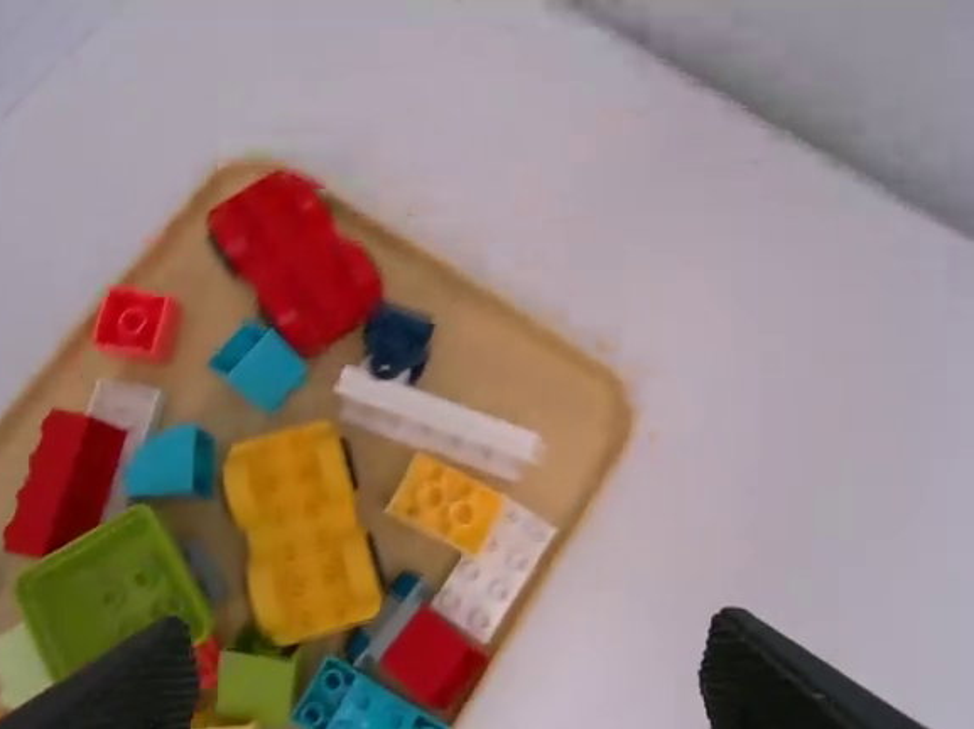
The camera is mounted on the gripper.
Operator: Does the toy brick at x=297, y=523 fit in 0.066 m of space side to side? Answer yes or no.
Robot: Yes
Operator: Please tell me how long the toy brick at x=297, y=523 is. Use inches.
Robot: Approx. 3.9 in
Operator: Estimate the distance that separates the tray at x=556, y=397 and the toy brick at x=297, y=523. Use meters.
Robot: Approx. 0.148 m
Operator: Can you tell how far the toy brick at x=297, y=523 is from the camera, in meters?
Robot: Approx. 0.310 m
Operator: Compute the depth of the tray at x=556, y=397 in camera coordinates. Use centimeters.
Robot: Approx. 35.2 cm
